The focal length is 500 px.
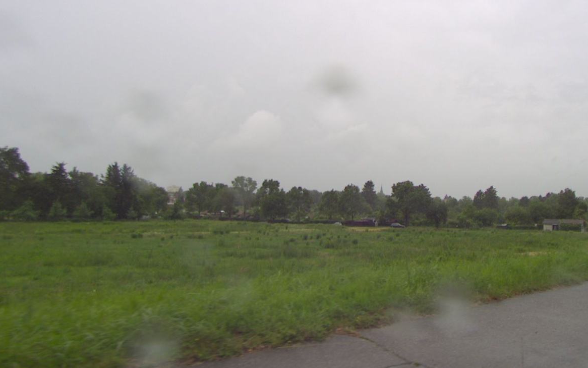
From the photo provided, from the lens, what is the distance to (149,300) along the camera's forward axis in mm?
19109

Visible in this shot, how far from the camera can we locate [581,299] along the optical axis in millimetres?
7457

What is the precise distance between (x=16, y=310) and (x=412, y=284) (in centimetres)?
1572

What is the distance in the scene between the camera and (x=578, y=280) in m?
9.06

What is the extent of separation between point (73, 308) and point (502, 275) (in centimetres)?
1476

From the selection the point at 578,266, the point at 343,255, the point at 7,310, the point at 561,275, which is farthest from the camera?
the point at 343,255

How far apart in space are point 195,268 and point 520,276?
23.9 meters

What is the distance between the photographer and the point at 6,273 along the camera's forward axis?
28155 mm

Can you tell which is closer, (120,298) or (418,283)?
(418,283)

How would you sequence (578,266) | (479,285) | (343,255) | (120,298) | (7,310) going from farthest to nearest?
(343,255) → (120,298) → (7,310) → (578,266) → (479,285)

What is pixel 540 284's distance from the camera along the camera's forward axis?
27.1 feet

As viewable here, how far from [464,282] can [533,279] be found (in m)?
1.79

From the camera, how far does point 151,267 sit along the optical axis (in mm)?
32210

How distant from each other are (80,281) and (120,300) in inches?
267

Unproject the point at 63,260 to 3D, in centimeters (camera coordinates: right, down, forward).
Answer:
(-1550, 500, 3421)

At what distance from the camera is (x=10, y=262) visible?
1364 inches

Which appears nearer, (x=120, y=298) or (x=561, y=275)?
(x=561, y=275)

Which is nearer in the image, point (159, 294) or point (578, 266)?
point (578, 266)

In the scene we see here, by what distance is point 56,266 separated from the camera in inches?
1303

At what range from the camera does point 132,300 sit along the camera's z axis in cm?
1919

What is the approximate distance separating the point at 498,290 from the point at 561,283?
217 centimetres

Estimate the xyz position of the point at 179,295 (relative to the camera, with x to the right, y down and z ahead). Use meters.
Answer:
(-4.94, 4.65, 21.69)

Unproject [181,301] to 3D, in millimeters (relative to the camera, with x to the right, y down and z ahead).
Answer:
(-4417, 4455, 19789)
